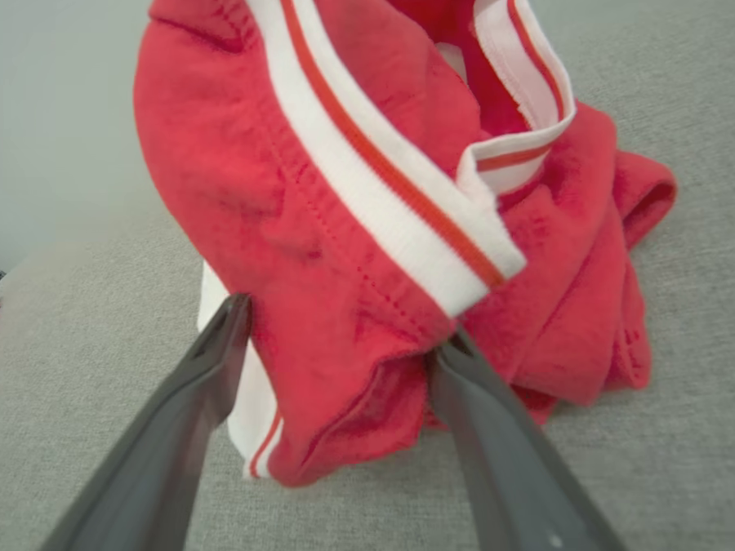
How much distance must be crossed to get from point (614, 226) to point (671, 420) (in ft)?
0.185

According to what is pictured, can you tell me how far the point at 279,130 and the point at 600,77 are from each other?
215mm

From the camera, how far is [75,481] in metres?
0.187

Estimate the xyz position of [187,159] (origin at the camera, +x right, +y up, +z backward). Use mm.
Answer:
(-44, 29, -94)

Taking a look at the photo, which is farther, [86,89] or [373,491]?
[86,89]

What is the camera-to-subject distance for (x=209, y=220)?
97 millimetres

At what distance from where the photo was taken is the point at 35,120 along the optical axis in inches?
25.68

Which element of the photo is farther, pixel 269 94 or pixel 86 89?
pixel 86 89

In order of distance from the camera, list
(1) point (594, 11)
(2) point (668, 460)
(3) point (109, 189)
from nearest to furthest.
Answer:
(2) point (668, 460) < (1) point (594, 11) < (3) point (109, 189)

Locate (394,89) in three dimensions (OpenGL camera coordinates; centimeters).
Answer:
(0.7, 4.8, -10.6)

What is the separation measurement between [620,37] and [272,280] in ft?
0.892

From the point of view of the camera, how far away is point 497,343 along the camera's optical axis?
0.348 ft

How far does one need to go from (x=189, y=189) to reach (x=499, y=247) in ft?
0.240

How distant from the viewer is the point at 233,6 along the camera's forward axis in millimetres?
94

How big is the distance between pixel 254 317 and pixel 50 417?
0.222m

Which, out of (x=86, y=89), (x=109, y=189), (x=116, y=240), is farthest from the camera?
(x=109, y=189)

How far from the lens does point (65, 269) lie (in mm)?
365

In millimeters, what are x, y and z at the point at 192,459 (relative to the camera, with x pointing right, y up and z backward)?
(-31, -33, -68)

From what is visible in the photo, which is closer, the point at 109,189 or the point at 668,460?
the point at 668,460

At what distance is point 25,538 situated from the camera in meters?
0.179

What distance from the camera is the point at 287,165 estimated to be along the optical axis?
0.290 ft

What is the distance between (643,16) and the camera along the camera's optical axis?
260 millimetres

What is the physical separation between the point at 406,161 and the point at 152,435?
6.9 centimetres
